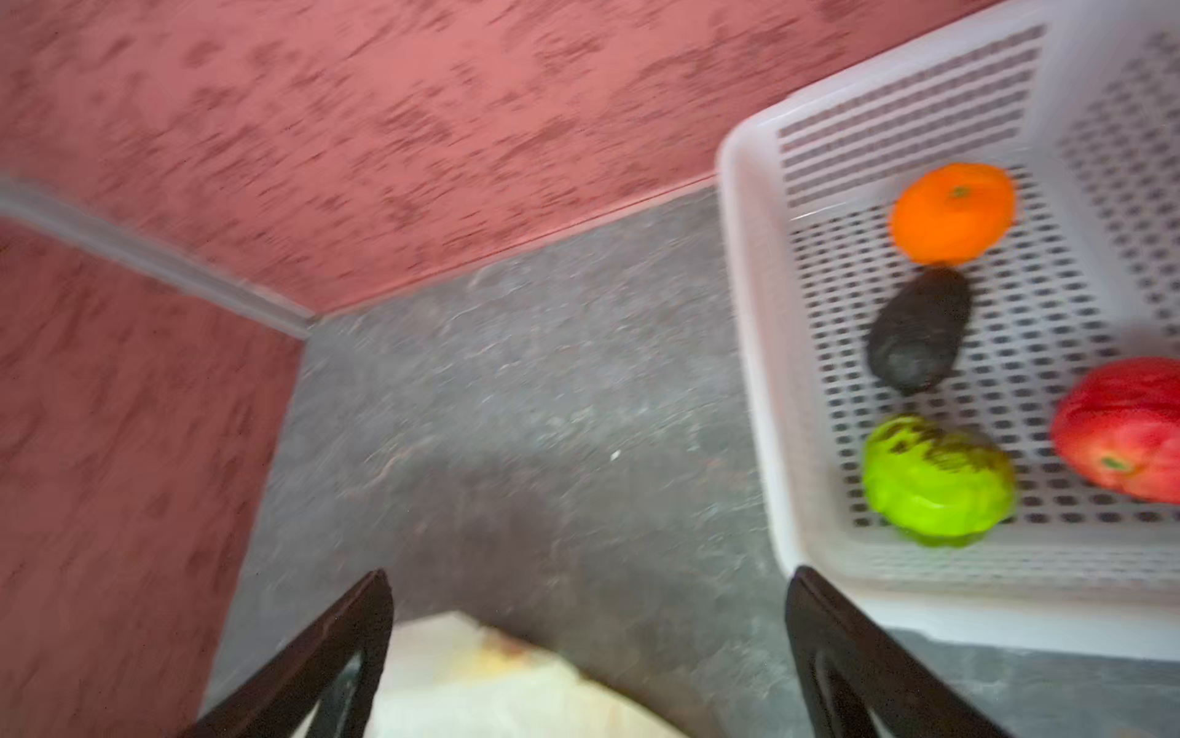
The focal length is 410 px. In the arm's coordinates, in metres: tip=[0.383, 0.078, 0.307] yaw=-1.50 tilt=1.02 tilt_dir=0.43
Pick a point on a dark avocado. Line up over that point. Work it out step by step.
Dark avocado: at (916, 334)
Spot straight below the gripper: (761, 579)
Error right in the picture ~ 0.134 m
Error up in the picture ~ 0.142 m
Picture right, in the arm's axes = (cos(yaw), sin(yaw)) = (cos(-1.50), sin(-1.50)) = (0.071, -0.997)
Picture up, in the arm's axes = (-sin(yaw), cos(yaw)) = (0.997, 0.071)
Move = error right * picture right + error up * picture up = 0.134 * (0.071, -0.997) + 0.142 * (0.997, 0.071) = (0.151, -0.124) m
New position = tip + move = (0.383, 0.078) + (0.151, -0.124) = (0.534, -0.046) m
Distance to move = sqrt(0.151**2 + (-0.124)**2) = 0.195 m
Lined up before moving (within 0.02 m)? 0.195 >= 0.02, so no
